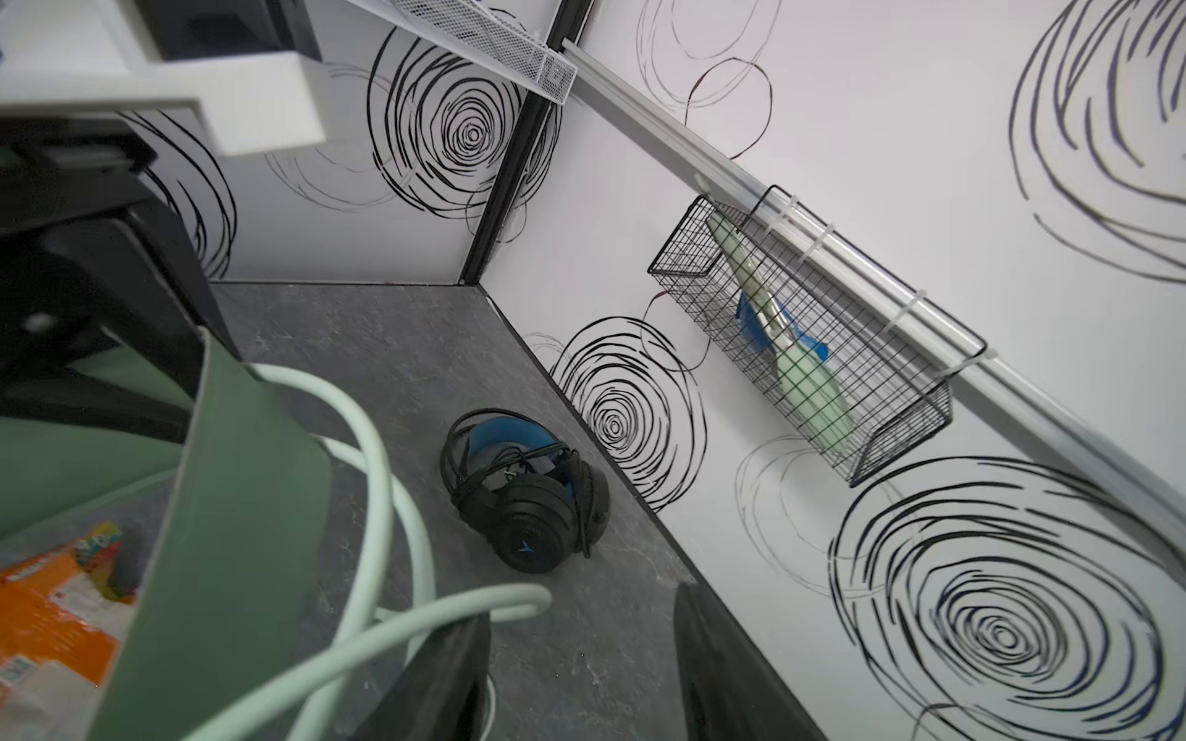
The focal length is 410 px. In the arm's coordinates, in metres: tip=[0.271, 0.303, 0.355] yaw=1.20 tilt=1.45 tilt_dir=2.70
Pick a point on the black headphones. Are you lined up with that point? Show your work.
Black headphones: at (529, 495)
Where the gripper would land if it went straight down: below the image
Gap right in the image ≈ 0.079 m
Gap up in the image ≈ 0.238 m
Image right, in the arm's axes = (cos(yaw), sin(yaw)) = (cos(1.20), sin(1.20)) = (0.362, 0.932)
Image up, in the arm's axes = (-sin(yaw), cos(yaw)) = (-0.932, 0.362)
Move = gap right · image right + gap up · image up = 0.079 · (0.362, 0.932) + 0.238 · (-0.932, 0.362) = (-0.193, 0.160) m
Target = tip + move = (0.271, 0.303) + (-0.193, 0.160) = (0.078, 0.463) m
Length of the move = √((-0.193)² + 0.160²) = 0.251 m
Lined up (within 0.02 m)? 0.251 ≥ 0.02, so no
